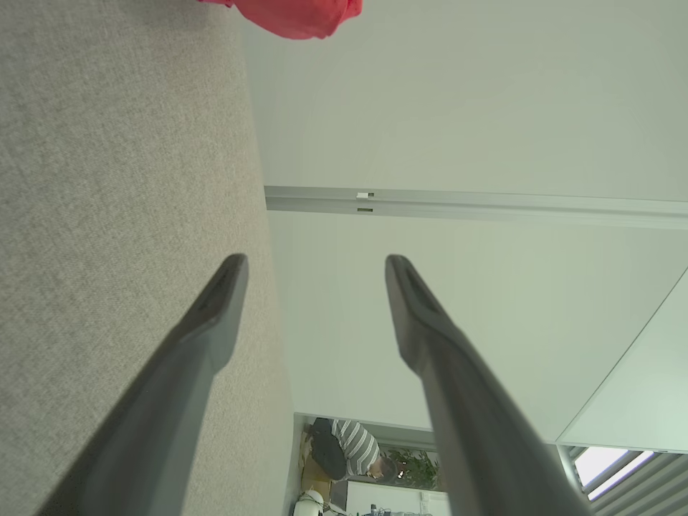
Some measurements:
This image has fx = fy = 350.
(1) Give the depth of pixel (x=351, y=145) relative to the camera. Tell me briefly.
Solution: Roughly 0.609 m.
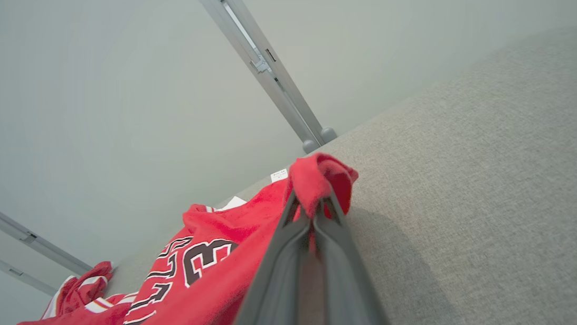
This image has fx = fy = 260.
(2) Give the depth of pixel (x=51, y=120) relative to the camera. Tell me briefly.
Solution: Roughly 0.656 m.
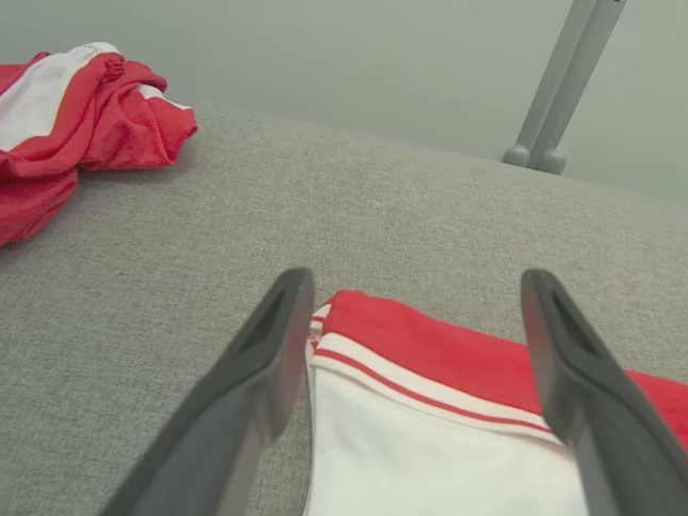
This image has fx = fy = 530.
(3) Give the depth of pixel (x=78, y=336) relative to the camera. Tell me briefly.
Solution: Roughly 0.237 m.
